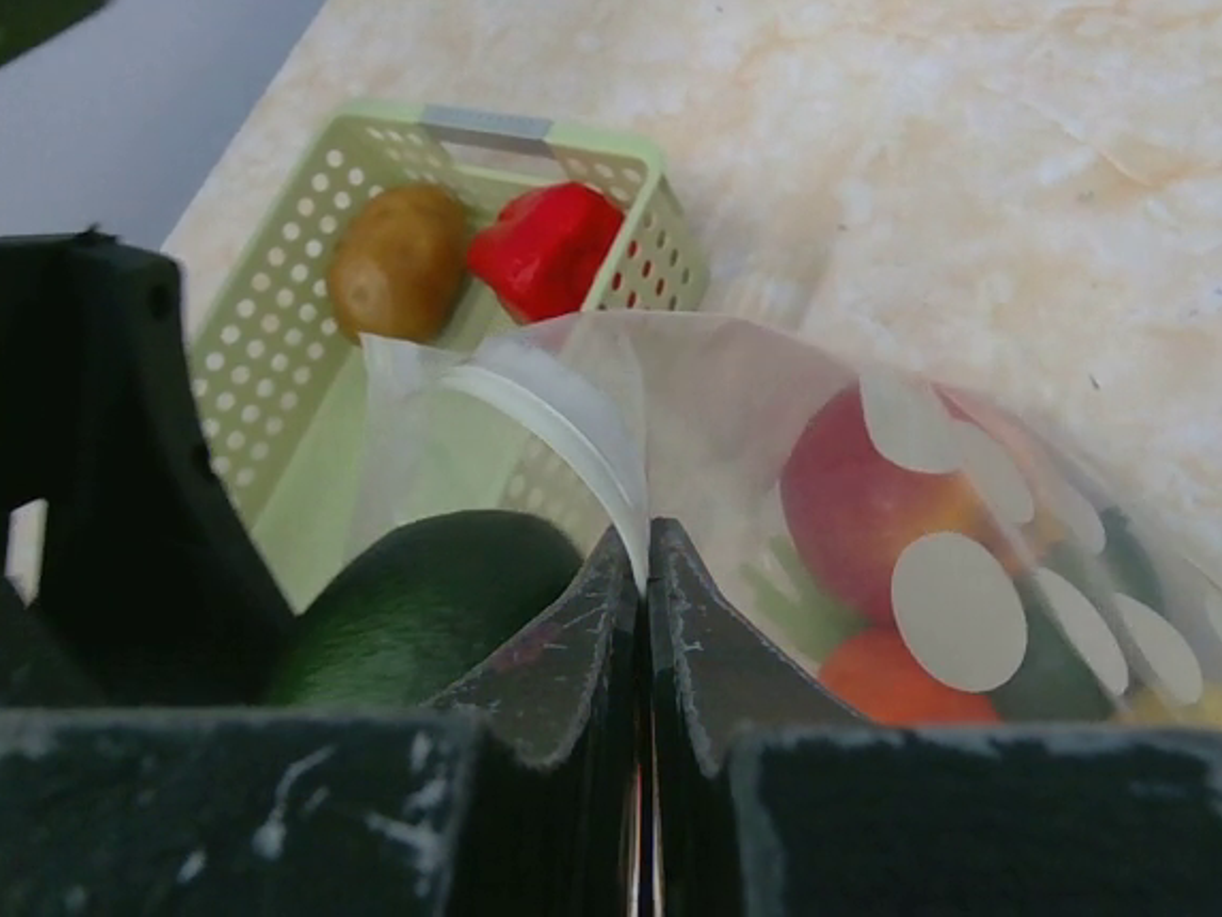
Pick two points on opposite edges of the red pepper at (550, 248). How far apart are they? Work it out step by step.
Actual size ~ 6.2 cm
Endpoints: (499, 300), (603, 196)
Apparent size = sqrt((603 - 499)**2 + (300 - 196)**2) = 147 px
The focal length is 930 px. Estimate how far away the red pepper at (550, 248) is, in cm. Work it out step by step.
Depth = focal length * actual size / apparent size = 930 * 6.2 / 147 = 39.2 cm
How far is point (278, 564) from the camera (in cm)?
46.7
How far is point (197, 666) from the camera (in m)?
0.174
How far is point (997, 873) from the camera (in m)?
0.030
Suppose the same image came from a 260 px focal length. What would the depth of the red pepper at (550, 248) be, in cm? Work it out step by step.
Depth = focal length * actual size / apparent size = 260 * 6.2 / 147 = 11.0 cm
